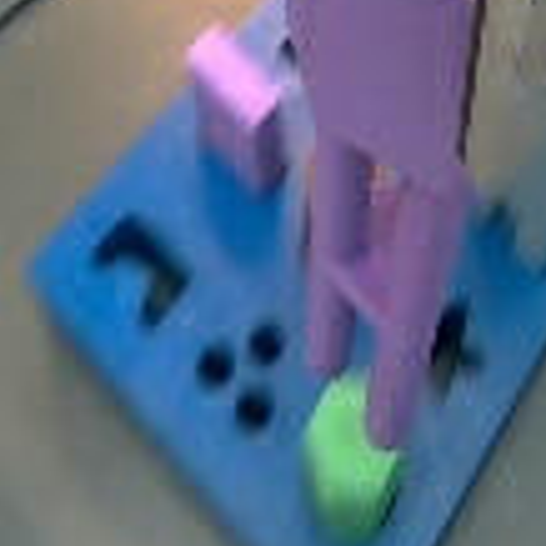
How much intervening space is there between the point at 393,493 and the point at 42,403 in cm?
20.5

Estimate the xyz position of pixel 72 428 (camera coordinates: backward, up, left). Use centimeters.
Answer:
(-44.7, -6.2, 10.8)

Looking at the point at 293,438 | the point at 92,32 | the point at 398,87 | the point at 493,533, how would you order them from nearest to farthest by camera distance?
the point at 398,87
the point at 293,438
the point at 493,533
the point at 92,32

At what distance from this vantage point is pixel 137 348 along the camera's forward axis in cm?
40.6

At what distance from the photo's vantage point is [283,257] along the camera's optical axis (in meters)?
0.42

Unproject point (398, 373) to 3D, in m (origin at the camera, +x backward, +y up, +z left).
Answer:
(-0.224, -0.021, -0.036)

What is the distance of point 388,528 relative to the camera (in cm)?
36.5

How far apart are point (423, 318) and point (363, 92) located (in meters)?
0.07

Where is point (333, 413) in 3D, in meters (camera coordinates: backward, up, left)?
(-0.333, -0.043, -0.026)

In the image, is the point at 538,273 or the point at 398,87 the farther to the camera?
the point at 538,273

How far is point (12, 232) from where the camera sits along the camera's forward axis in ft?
1.62

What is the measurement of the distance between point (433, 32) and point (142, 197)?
32.6 centimetres

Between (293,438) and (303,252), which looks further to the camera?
(303,252)

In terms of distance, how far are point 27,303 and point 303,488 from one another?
7.78 inches

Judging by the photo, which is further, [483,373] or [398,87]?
[483,373]

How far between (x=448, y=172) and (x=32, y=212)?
39.1cm

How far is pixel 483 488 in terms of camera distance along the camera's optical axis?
0.42m

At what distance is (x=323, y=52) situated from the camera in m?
0.15

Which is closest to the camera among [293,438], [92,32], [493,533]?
[293,438]

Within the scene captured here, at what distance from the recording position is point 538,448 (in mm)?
423

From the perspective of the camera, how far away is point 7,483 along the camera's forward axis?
0.44m

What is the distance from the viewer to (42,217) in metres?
0.50

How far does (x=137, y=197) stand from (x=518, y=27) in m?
0.35
